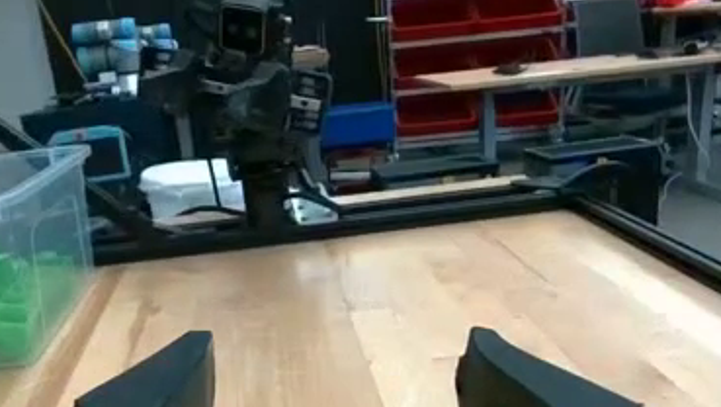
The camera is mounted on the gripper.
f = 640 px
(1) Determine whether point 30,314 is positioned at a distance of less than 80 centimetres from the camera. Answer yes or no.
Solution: Yes
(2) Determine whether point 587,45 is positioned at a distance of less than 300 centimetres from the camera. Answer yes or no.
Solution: No
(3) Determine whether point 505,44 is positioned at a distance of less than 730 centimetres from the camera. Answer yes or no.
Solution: Yes
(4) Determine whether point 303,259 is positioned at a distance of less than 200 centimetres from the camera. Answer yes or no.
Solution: Yes
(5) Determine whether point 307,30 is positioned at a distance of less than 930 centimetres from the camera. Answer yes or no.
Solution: Yes
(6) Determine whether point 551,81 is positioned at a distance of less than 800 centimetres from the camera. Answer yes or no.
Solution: Yes
